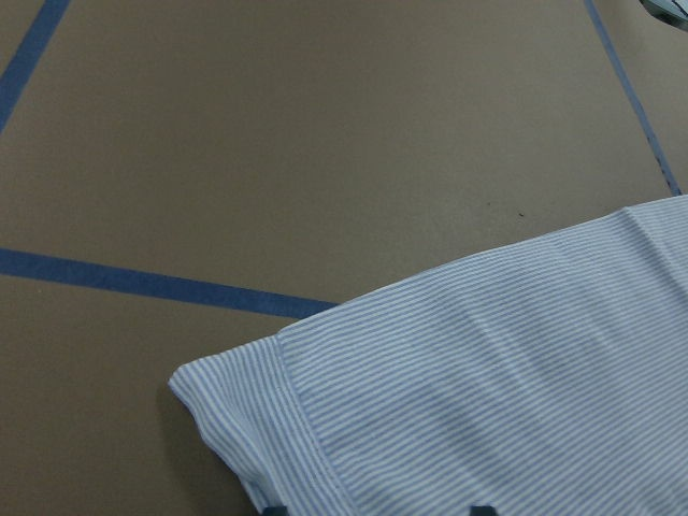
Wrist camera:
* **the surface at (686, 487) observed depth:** 22.3 cm
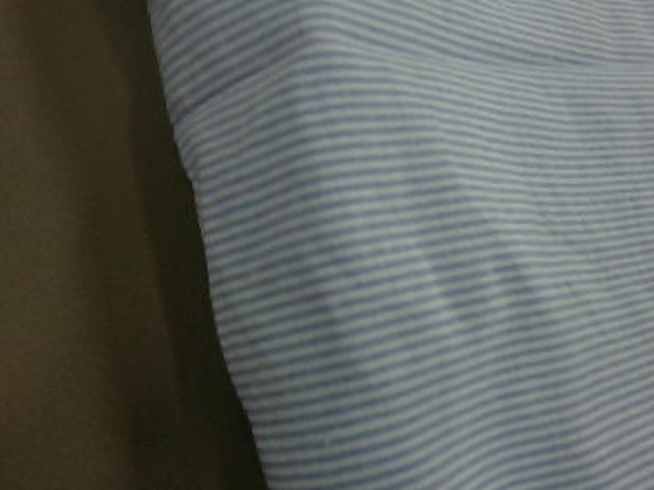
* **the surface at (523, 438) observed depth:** 18.8 cm
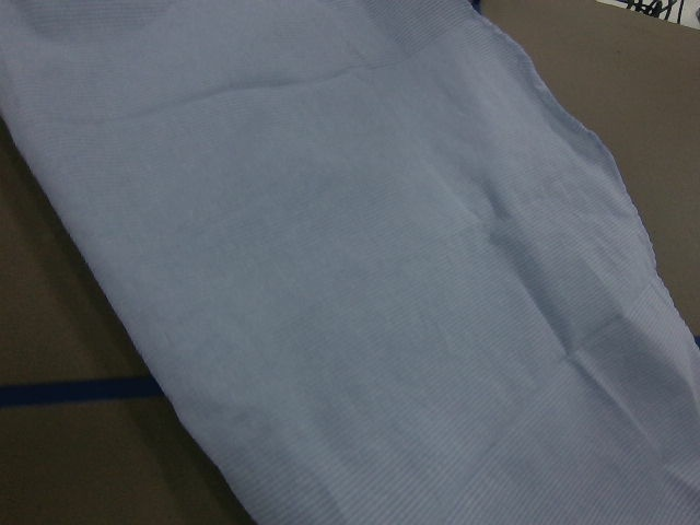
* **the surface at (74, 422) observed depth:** 22.3 cm
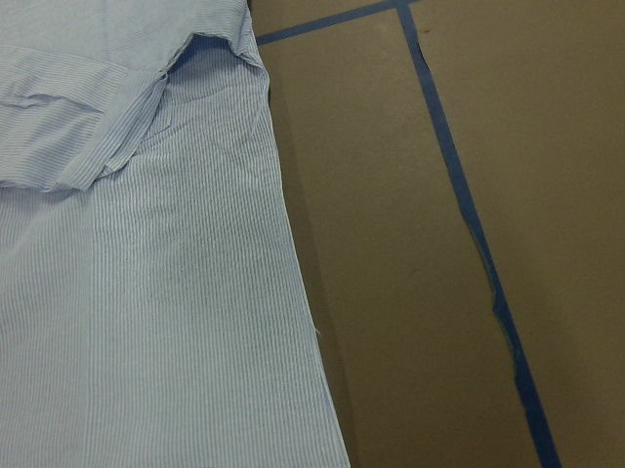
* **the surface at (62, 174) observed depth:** 35.2 cm
